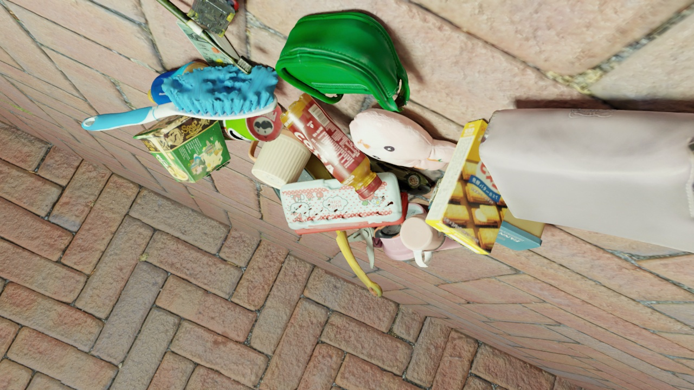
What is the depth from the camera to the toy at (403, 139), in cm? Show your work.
Edge pixels: (351, 121), (450, 160)
Actual size across the line of sight ≈ 14.8 cm
Apparent size = sqrt((450 - 351)^2 + (160 - 121)^2) = 106 px
Focal length ≈ 500 px
Depth = focal length * actual size / apparent size = 500 * 14.8 / 106 = 69.8 cm
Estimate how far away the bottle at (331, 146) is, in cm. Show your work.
Edge pixels: (291, 104), (375, 191)
Actual size across the line of sight ≈ 17.9 cm
Apparent size = sqrt((375 - 291)^2 + (191 - 104)^2) = 121 px
Depth = focal length * actual size / apparent size = 500 * 17.9 / 121 = 74.0 cm
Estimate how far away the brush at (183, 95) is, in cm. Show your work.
Edge pixels: (82, 121), (276, 104)
Actual size across the line of sight ≈ 28.6 cm
Apparent size = sqrt((276 - 82)^2 + (121 - 104)^2) = 195 px
Depth = focal length * actual size / apparent size = 500 * 28.6 / 195 = 73.3 cm
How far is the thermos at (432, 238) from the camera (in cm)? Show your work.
Edge pixels: (402, 223), (429, 262)
Actual size across the line of sight ≈ 8.2 cm
Apparent size = sqrt((429 - 402)^2 + (262 - 223)^2) = 47 px
Depth = focal length * actual size / apparent size = 500 * 8.2 / 47 = 87.2 cm
